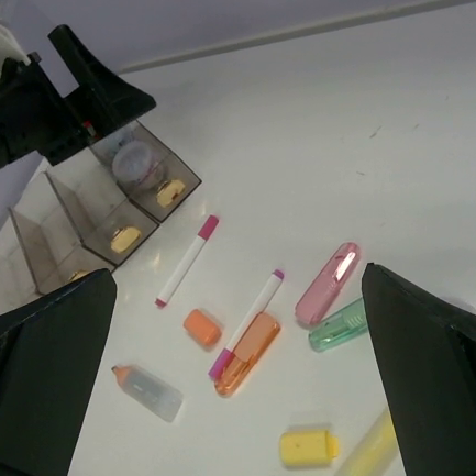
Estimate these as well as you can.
In terms of the image's left and right, which way does the yellow stub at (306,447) go to reach the orange eraser-like block at (200,327)? Answer in JSON.
Answer: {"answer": "left"}
The orange eraser-like block at (200,327) stays where it is. Does the yellow stub need to move up or down in the image to get there? Answer in JSON.
Answer: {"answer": "up"}
